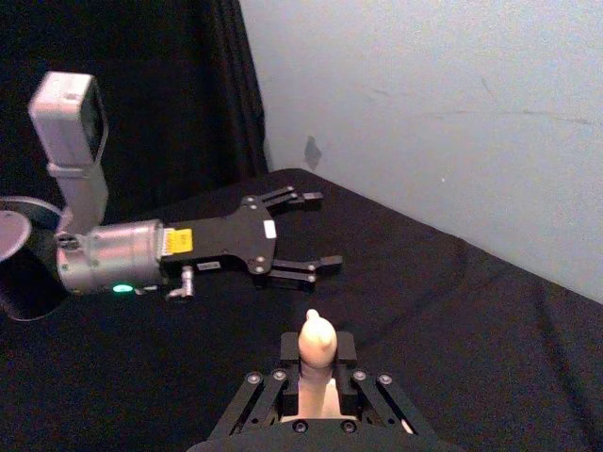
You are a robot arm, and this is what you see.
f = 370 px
What distance is there between the spot at (x=162, y=82) and the spot at (x=316, y=154) in millimeters? Roughly is fine. Approx. 377 mm.
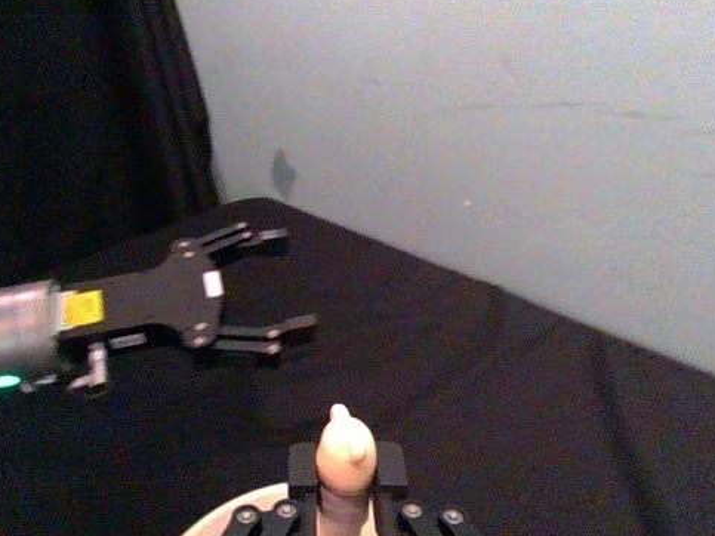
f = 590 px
What distance is there between the spot at (x=361, y=296) and the spot at (x=692, y=15) in millimeters? Roughly is fine. Approx. 342 mm.
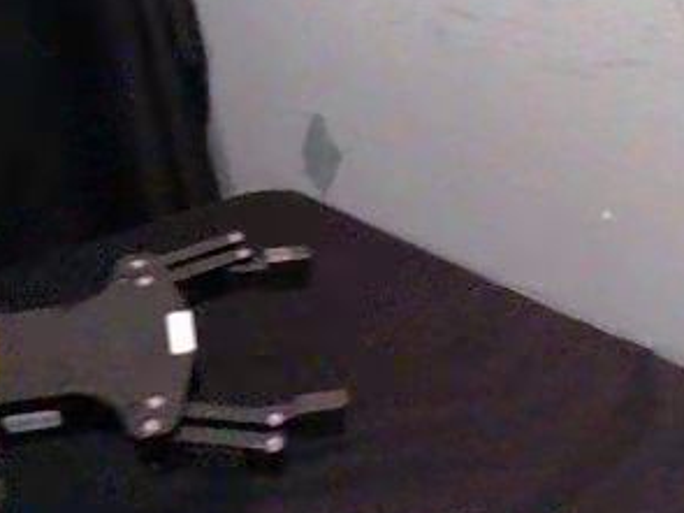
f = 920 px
What distance is there between the spot at (x=342, y=254) and the spot at (x=77, y=70) in millimeters? Roughly is fine. Approx. 382 mm.
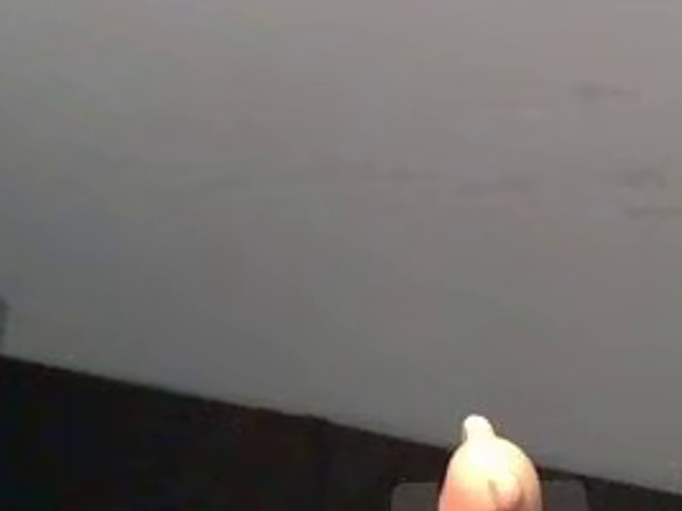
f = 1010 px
What distance is there between the spot at (x=532, y=338) and the spot at (x=644, y=14) in millimeters? Roughly is fine. Approx. 195 mm.
